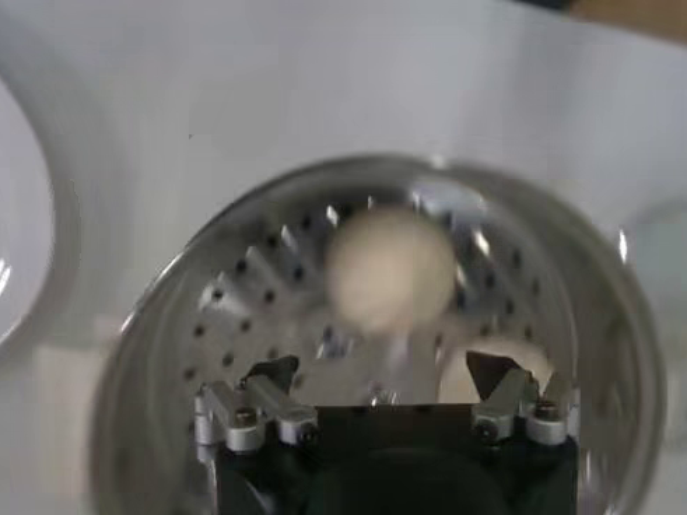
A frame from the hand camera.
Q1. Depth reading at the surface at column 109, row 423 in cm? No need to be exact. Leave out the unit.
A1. 25

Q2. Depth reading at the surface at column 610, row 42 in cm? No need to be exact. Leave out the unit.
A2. 41

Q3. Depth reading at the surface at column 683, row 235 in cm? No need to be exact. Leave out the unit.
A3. 47

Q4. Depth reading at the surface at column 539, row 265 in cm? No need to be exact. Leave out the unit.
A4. 30

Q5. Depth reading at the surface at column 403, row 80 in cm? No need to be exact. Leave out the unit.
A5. 40

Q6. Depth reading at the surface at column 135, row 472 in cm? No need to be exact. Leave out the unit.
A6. 26

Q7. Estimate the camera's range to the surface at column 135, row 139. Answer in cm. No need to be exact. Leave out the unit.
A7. 39

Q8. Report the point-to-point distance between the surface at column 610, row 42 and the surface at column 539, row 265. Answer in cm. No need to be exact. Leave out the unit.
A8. 26

